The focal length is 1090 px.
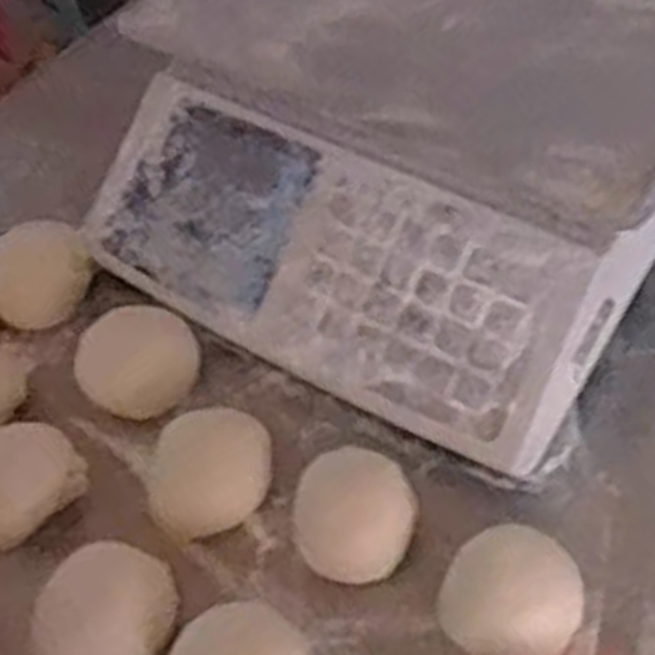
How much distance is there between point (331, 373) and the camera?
1.933 ft

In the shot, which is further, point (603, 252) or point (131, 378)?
point (131, 378)

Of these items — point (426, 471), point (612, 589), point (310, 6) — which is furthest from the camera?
point (310, 6)

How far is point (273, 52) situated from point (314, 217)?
0.104 meters

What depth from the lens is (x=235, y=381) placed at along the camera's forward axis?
0.632 metres

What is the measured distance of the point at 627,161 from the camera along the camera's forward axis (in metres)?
0.531

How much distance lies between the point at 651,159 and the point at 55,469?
0.345 meters

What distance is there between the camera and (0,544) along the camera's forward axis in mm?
589

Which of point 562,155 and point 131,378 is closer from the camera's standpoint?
point 562,155

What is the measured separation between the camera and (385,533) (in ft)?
1.728

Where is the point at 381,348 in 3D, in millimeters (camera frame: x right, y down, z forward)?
(29, 11, 574)

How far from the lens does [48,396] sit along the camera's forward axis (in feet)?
2.105

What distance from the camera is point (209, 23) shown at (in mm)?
662

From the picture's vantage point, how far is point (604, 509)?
0.543 metres

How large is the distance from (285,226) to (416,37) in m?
0.132

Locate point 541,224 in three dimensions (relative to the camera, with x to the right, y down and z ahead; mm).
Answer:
(108, -52, 540)

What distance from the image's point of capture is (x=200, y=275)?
0.637 meters

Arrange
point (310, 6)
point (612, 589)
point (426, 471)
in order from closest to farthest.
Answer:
point (612, 589)
point (426, 471)
point (310, 6)

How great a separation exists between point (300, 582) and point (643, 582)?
166 millimetres

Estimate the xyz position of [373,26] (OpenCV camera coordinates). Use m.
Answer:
(0.027, -0.175, 0.624)

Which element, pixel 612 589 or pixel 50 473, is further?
pixel 50 473

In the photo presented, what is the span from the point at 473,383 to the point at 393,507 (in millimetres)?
73

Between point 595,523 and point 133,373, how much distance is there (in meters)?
0.263
